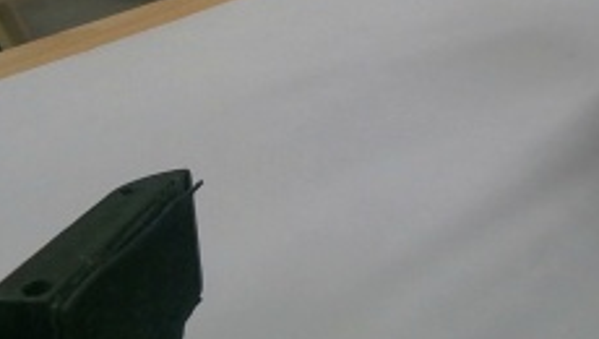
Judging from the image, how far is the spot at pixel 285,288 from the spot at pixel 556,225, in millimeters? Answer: approx. 113 mm
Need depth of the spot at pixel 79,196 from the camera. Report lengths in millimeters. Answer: approx. 296 mm
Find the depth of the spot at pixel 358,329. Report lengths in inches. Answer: approx. 8.1 in
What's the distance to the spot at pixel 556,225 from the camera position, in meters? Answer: approx. 0.221 m
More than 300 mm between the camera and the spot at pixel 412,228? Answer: nope
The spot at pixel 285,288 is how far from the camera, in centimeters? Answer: approx. 22.7 cm
